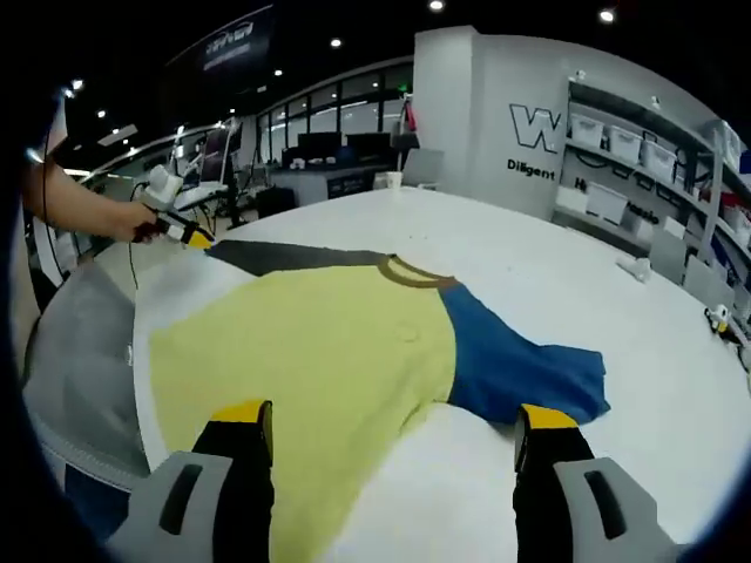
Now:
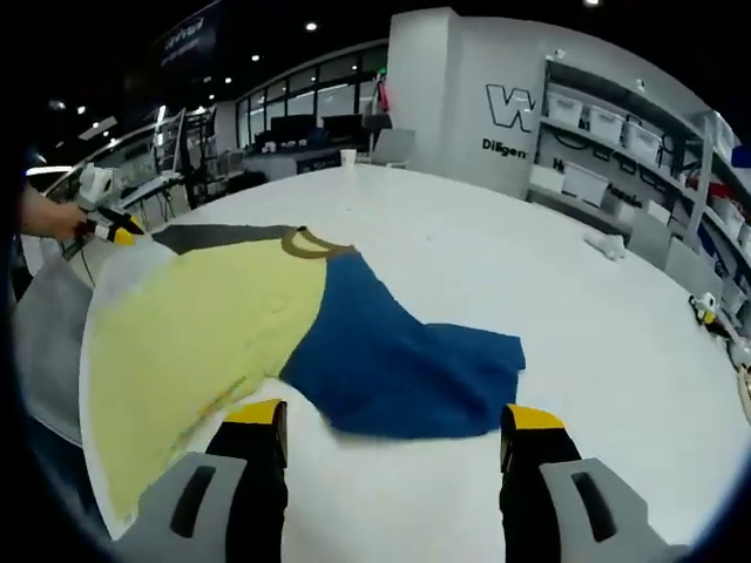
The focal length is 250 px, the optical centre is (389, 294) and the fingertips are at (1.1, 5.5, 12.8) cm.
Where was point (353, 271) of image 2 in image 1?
[466, 302]
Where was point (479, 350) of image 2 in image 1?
[581, 363]
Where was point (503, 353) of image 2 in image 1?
[594, 364]
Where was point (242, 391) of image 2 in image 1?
[417, 416]
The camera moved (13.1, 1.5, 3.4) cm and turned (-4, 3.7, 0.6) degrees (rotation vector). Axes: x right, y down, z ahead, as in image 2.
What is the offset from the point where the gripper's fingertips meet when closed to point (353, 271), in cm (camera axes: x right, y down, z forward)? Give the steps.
In image 1: (466, 302)
Lens distortion: small
Corrected for the turn = (466, 302) rotated by (4, -3.7, -0.6) degrees = (449, 284)
Disparity in x = 449 − 353 = 96 px
Pixels from centre = 449 − 389 = 60 px
Depth = (focal length × move right − pixels from centre × move ahead) / disparity = (250 × 13.1 − 60 × 3.4) / 96 = (3275 − 204) / 96 = 3071 / 96 = 32.0 cm
Right of the camera = (x − centre x) × depth / focal length = (353 − 389) × 32.0 / 250 = -4.6 cm
Down from the camera = (y − centre y) × depth / focal length = (271 − 294) × 32.0 / 250 = -2.9 cm
From the fingertips = (right, down, depth) − fingertips = (-4.6, -2.9, 32.0) − (1.1, 5.5, 12.8) = (-5.7, -8.4, 19.2) cm
Is that point where the fingertips would close? no
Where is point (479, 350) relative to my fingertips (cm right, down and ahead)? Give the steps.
In image 1: (581, 363)
Lens distortion: too large to triangulate
Depth by eye ≈ 20.5 cm
Right of the camera ≈ 7.9 cm
Down from the camera ≈ 4.9 cm
From the fingertips = (right, down, depth) − fingertips = (7.9, 4.9, 20.5) − (1.1, 5.5, 12.8) = (6.8, -0.6, 7.7) cm
Is that point where the fingertips would close? no
